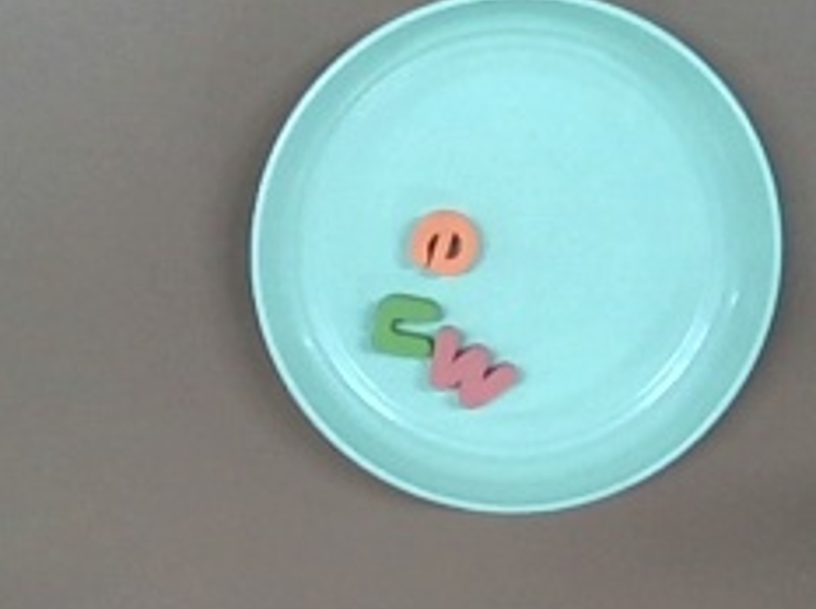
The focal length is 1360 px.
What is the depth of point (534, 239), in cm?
52.8
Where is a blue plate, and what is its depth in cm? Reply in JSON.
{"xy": [548, 117], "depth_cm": 51.6}
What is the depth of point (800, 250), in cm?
53.1
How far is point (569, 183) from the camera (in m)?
0.522
